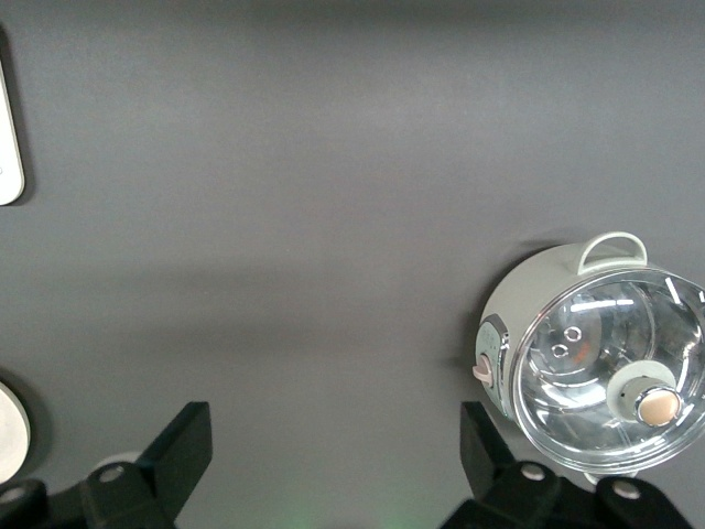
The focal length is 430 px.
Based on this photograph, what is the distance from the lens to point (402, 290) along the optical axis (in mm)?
557

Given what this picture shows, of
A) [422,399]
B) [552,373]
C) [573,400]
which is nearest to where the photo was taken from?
[552,373]

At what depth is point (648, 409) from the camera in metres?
0.395

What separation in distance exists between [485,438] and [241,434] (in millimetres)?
561

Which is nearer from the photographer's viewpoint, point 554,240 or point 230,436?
point 554,240

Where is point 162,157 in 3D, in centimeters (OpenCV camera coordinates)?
(-23.2, -13.1, 50.9)

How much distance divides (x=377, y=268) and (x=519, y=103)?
0.261m

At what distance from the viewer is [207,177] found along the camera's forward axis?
0.516 m

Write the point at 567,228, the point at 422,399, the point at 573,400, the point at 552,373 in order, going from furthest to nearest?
the point at 422,399 → the point at 567,228 → the point at 573,400 → the point at 552,373

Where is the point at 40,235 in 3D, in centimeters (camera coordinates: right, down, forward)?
(-39.7, -3.9, 53.1)

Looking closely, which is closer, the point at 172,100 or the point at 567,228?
the point at 172,100

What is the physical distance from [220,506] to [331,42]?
0.661m

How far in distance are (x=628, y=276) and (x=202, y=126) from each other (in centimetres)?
49.9

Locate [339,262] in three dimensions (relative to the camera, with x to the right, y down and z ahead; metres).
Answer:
(-0.020, -0.004, 0.546)

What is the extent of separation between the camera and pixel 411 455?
2.041ft

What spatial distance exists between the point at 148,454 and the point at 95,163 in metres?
0.501

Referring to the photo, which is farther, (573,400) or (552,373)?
(573,400)

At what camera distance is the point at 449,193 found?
0.526 meters

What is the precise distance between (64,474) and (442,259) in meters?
0.629

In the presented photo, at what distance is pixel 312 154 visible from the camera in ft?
1.677

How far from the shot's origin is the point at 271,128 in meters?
0.503

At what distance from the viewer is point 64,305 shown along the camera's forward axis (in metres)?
0.556

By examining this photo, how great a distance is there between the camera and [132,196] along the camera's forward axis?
52.1 cm
